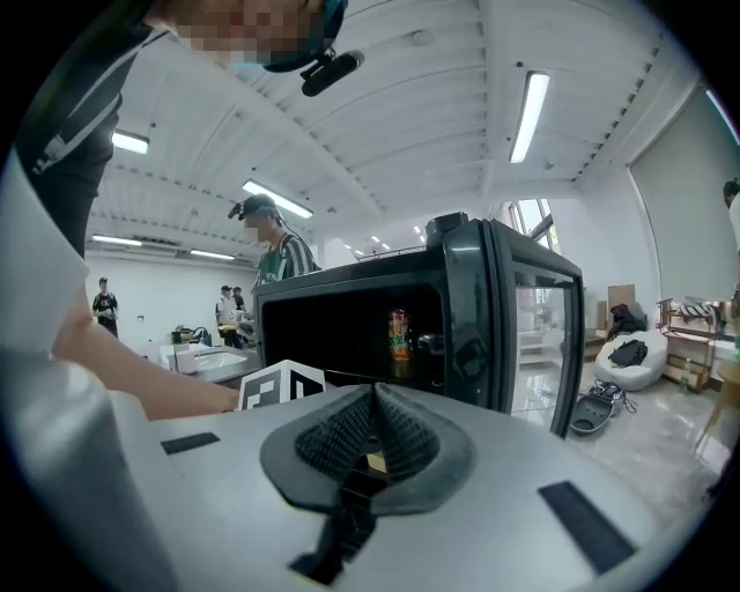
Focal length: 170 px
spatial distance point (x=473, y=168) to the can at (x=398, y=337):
10.1 ft.
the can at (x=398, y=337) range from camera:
1.2 ft.
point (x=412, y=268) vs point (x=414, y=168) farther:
Point (x=414, y=168).
